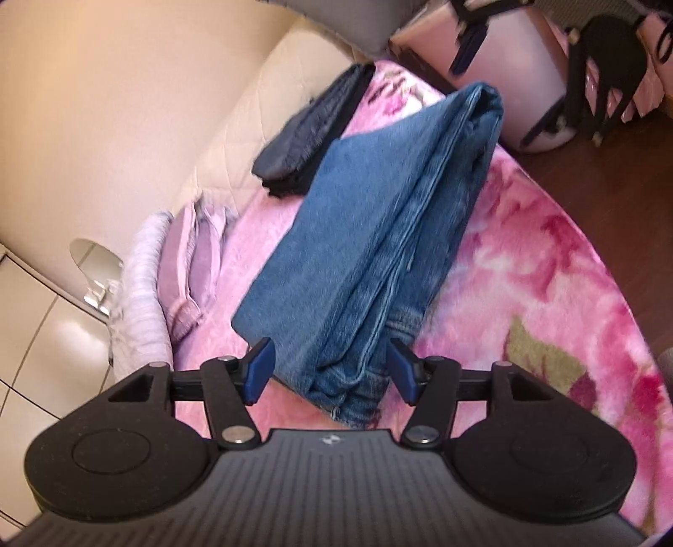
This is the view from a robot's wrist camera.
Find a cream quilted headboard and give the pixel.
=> (235, 138)
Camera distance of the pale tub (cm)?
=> 59.6 centimetres
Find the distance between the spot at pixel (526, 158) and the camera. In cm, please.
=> 83.4 centimetres
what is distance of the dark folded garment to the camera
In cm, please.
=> 59.3 centimetres
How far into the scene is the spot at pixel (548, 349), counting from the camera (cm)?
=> 12.4 centimetres
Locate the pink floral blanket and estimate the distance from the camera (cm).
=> (547, 261), 14.8 centimetres
